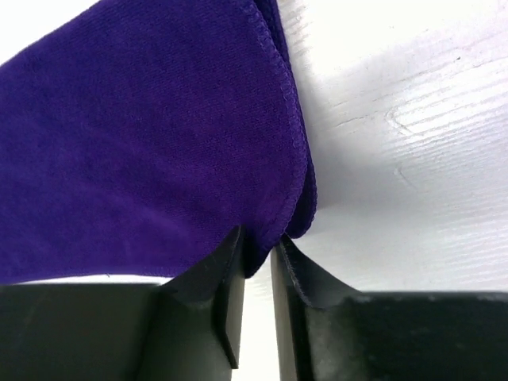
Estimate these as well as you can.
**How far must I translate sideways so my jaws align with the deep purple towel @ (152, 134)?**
left: 5.4cm

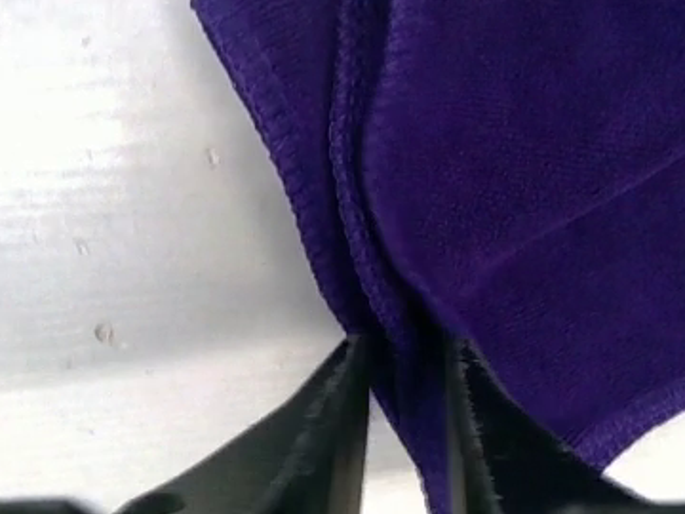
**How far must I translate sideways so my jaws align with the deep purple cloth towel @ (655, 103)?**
right: 5.0cm

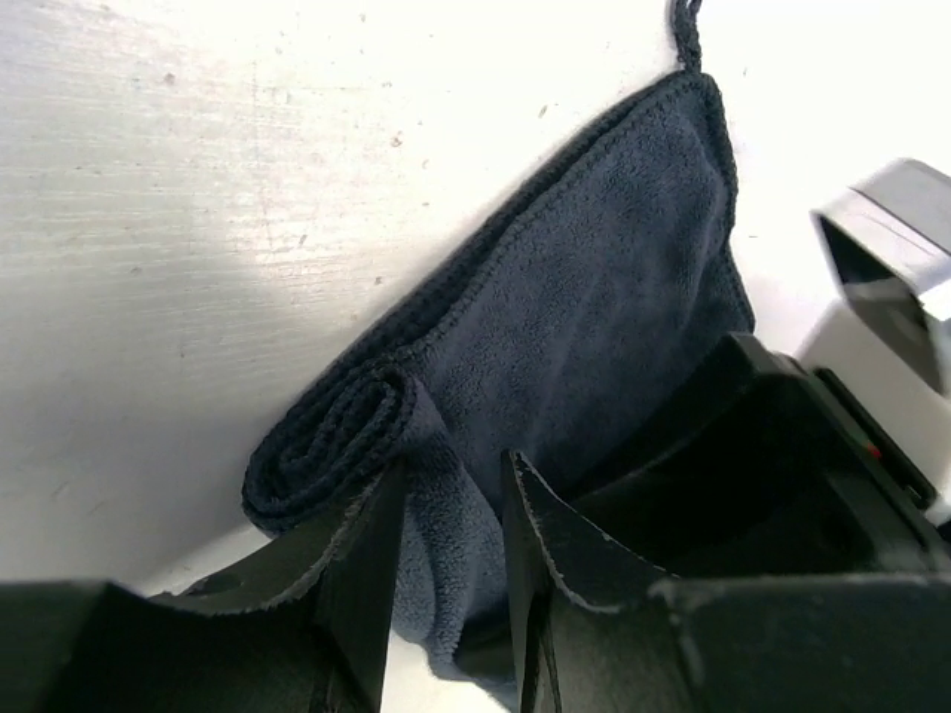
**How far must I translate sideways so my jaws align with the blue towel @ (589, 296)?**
right: 4.1cm

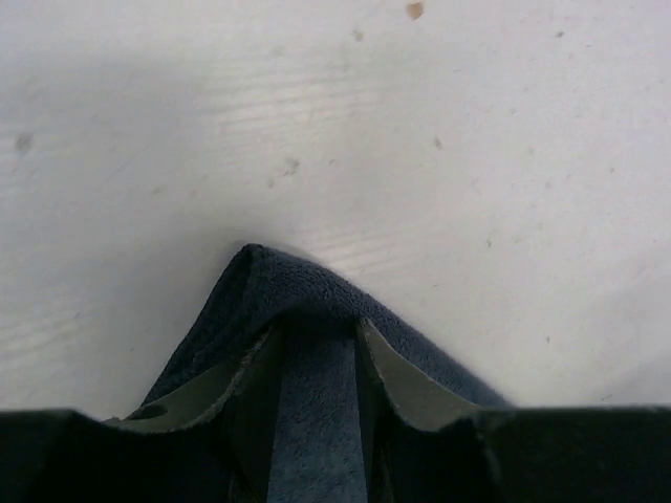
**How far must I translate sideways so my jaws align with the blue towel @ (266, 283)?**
left: 1.8cm

